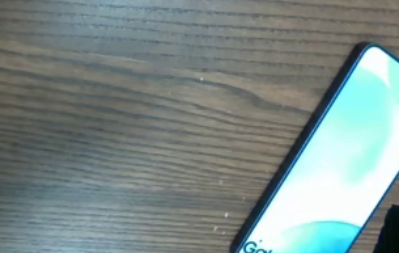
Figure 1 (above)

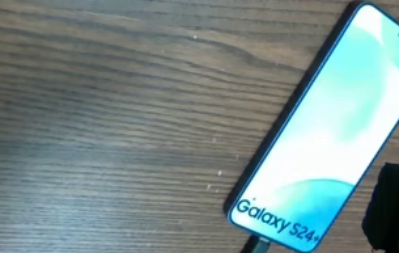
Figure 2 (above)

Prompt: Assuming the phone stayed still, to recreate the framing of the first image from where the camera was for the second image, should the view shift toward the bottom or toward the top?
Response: toward the top

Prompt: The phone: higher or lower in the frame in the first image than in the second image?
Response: lower

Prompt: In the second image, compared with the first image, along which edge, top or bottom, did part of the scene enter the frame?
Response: bottom

